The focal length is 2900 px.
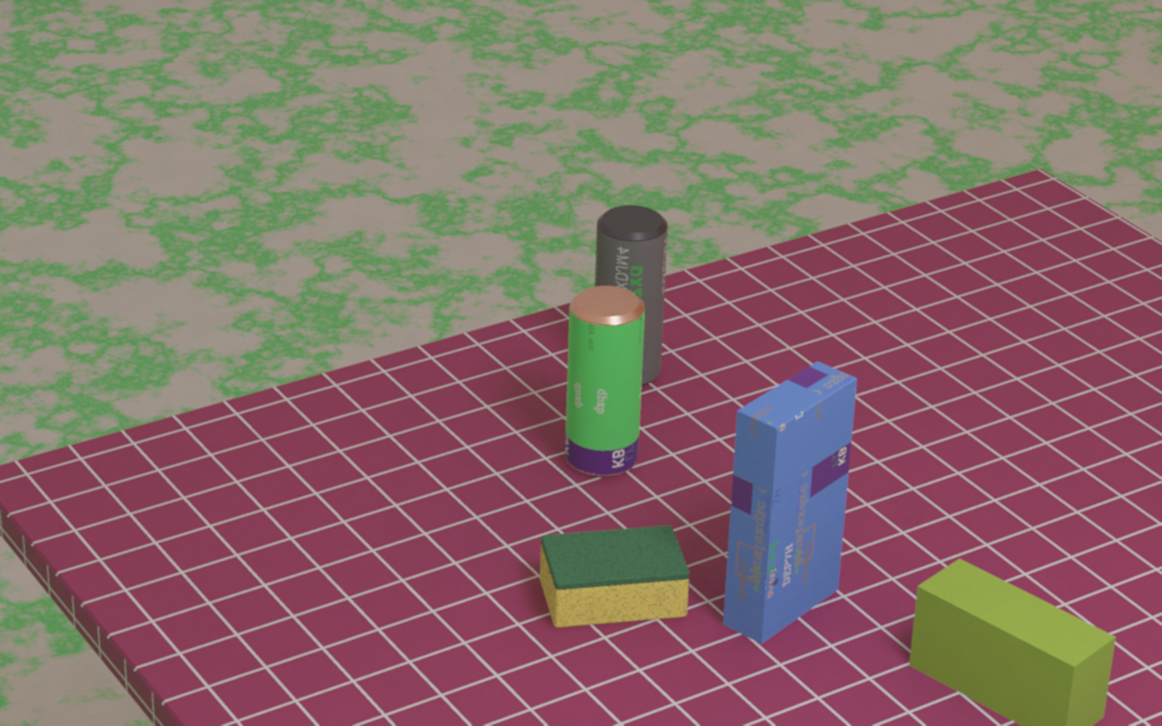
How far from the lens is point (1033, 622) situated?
6.071 ft

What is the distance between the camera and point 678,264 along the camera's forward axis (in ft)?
12.186

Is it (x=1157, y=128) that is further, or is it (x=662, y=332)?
(x=1157, y=128)

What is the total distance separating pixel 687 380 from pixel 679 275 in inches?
6.61

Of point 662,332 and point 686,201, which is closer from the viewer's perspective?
point 662,332

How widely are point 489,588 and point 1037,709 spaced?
38.2 cm

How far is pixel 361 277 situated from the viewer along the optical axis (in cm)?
366.1

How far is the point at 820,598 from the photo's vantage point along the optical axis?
197.0 cm

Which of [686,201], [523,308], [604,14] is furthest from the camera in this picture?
[604,14]

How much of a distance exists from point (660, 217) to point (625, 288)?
0.059m

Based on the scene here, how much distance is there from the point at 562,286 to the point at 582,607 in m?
1.743

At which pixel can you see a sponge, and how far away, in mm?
[614,575], 1929 mm

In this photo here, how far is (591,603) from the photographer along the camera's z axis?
1.932 metres

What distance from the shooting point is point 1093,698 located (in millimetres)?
1849

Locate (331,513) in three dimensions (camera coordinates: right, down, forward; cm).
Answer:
(-17.6, 10.6, 205.1)

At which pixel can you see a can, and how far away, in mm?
(604, 380), 2055 mm

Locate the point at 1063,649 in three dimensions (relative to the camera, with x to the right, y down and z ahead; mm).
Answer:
(304, 180, 1827)

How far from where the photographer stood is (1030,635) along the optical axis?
72.37 inches

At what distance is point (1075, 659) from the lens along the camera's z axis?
181.8cm
